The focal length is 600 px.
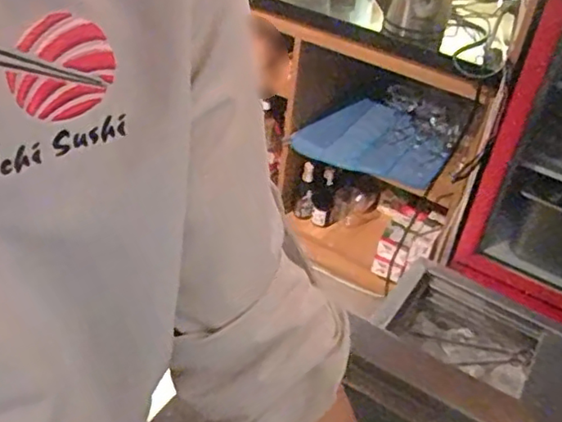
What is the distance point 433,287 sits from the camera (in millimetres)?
1079

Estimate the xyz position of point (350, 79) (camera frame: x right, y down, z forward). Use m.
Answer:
(0.199, -0.376, 1.705)

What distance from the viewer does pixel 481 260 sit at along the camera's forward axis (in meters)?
1.511

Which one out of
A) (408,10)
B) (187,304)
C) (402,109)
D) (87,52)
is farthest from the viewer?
(402,109)

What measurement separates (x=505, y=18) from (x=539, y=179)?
0.377 metres

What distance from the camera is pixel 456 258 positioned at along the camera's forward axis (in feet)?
5.050

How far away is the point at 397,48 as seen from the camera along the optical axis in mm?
1338

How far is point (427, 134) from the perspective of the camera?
1.559 meters

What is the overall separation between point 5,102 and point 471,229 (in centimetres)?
141.7

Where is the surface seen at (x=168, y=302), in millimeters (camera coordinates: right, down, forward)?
(-56, 46, 305)

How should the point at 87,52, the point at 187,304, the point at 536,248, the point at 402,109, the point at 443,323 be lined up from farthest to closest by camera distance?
the point at 402,109
the point at 536,248
the point at 443,323
the point at 187,304
the point at 87,52

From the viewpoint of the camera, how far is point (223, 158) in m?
0.287

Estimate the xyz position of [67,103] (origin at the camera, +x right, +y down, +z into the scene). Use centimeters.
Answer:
(-8.0, -4.0, 22.6)

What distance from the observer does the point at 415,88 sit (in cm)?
154.1

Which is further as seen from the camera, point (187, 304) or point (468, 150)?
point (468, 150)

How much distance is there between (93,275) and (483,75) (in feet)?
3.765

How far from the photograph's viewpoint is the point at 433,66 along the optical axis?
128.5cm

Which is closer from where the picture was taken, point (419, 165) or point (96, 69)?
point (96, 69)

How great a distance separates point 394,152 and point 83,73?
1.461 m

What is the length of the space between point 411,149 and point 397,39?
356mm

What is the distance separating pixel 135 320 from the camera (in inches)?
11.86

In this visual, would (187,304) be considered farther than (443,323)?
No

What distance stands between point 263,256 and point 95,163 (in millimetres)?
109
